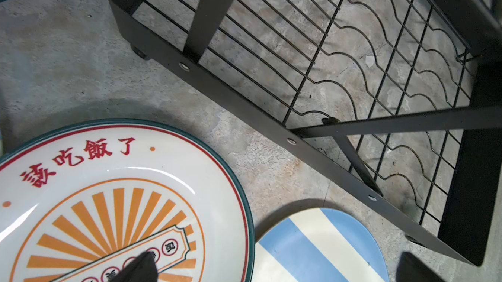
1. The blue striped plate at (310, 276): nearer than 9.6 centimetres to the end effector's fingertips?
nope
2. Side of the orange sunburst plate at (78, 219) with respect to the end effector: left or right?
Left.
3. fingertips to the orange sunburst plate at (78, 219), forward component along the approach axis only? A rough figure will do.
Around 7 centimetres forward.
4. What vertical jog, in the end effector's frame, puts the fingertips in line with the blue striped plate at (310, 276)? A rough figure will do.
In the end effector's frame, the vertical correction needed to align with the blue striped plate at (310, 276) is 16 centimetres down.
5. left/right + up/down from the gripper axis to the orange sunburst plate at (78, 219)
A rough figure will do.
Move the gripper 14 centimetres left and 5 centimetres down.
